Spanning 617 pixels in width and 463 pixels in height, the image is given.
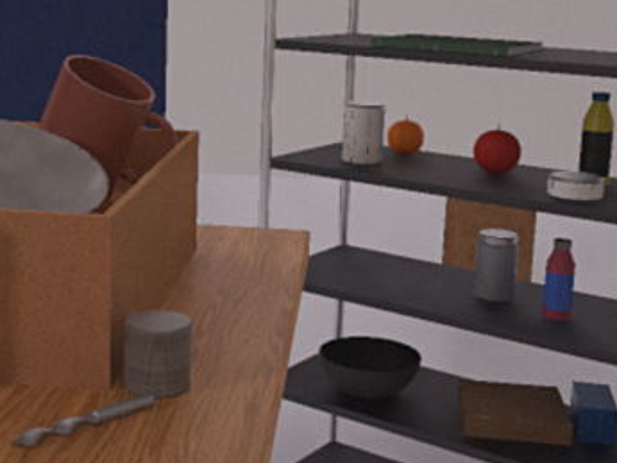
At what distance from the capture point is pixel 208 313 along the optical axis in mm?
914

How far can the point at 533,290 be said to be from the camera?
6.858ft

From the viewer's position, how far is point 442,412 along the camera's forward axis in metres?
2.081

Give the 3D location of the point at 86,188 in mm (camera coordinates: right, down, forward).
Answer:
(-176, -34, 870)

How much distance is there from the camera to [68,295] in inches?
28.72

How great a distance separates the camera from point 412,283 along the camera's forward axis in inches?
82.49

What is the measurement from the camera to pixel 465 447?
1.944 meters

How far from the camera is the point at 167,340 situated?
72.6 cm

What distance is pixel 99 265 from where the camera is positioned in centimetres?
72.3

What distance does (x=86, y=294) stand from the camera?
28.68 inches
